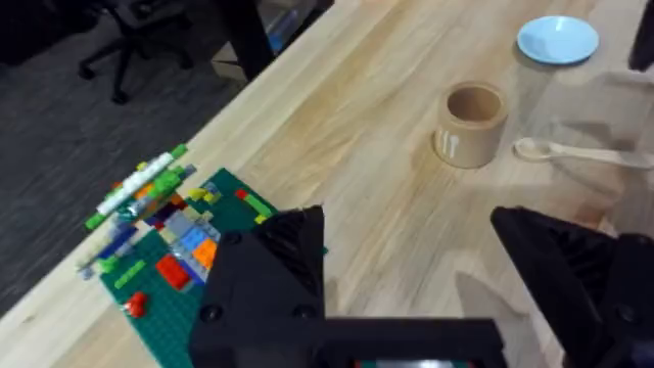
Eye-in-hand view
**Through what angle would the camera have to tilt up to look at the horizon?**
55°.

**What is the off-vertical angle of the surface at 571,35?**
78°.

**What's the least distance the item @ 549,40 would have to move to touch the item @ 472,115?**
12 centimetres.

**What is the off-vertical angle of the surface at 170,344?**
88°.

